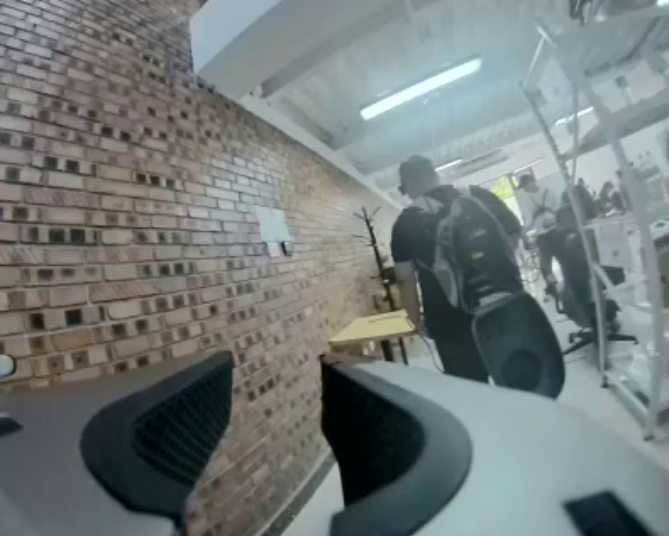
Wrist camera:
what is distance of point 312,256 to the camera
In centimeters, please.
Close to 179.3 cm.
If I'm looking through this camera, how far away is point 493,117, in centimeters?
Point 493,117 sits about 289.1 cm away.
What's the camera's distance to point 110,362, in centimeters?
56.6 cm from the camera.
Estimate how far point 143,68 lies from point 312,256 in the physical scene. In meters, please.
About 1.516 m, straight-line.
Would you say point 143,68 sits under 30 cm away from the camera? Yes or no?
No
